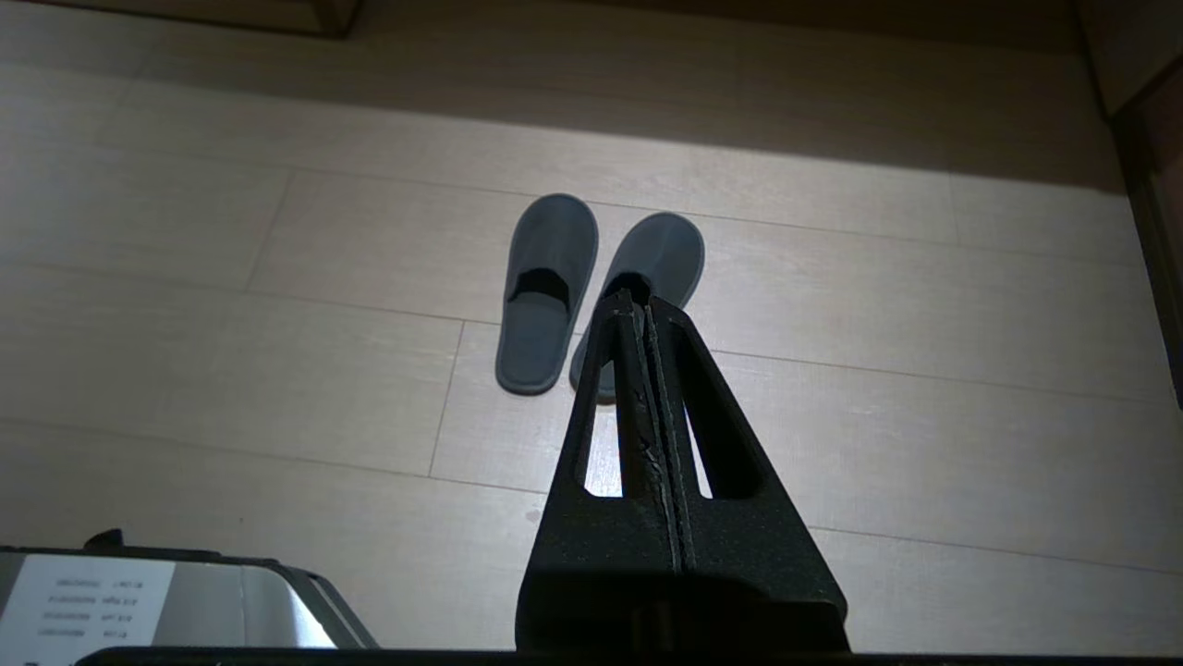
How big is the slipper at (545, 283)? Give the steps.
Actual size ≈ 26.8 cm
Endpoints: (521, 394), (565, 195)
Size in the image = √((565 - 521)² + (394 - 195)²) = 204 px
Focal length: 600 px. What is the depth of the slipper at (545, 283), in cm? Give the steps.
Distance from the camera = focal length × actual size / size in the image = 600 × 26.8 / 204 = 78.8 cm
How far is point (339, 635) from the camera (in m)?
0.398
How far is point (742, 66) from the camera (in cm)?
92.4
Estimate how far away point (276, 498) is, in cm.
65.8
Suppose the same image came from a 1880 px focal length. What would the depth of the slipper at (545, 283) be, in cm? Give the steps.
Distance from the camera = focal length × actual size / size in the image = 1880 × 26.8 / 204 = 247.0 cm
